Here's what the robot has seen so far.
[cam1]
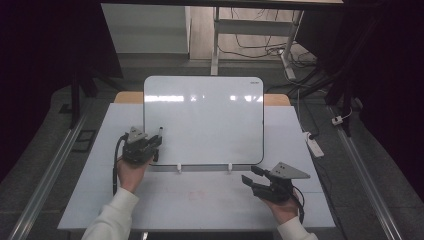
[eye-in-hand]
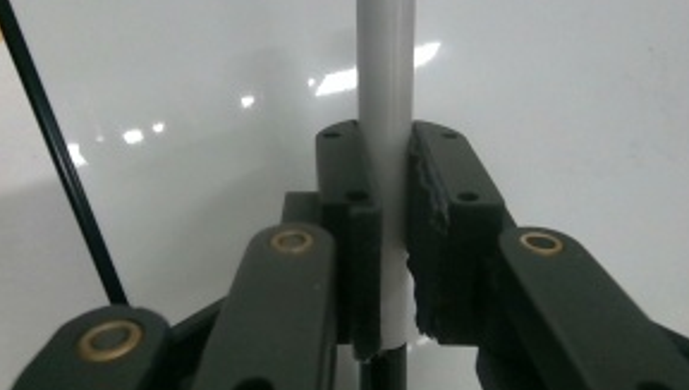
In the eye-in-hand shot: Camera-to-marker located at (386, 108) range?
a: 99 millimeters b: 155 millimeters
a: 99 millimeters
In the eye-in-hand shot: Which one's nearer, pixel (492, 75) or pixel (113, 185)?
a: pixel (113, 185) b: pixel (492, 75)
a: pixel (113, 185)
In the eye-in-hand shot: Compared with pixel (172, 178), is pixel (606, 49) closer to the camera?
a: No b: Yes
a: No
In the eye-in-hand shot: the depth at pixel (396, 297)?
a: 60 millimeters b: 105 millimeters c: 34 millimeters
b: 105 millimeters
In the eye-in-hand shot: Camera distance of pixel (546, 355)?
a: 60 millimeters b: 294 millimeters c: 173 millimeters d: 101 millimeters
a: 60 millimeters
